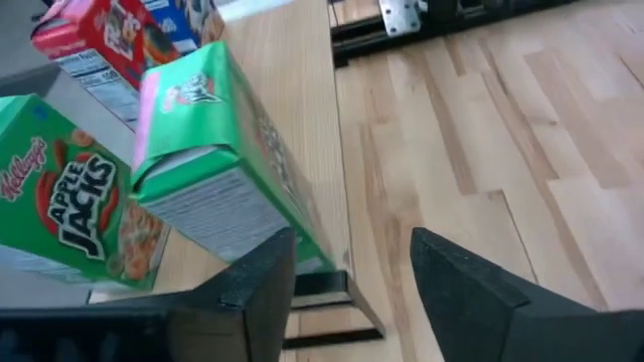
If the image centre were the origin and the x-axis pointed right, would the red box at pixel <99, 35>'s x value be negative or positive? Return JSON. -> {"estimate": "negative"}
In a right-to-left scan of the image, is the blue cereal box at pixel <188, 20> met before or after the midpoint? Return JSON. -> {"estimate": "after"}
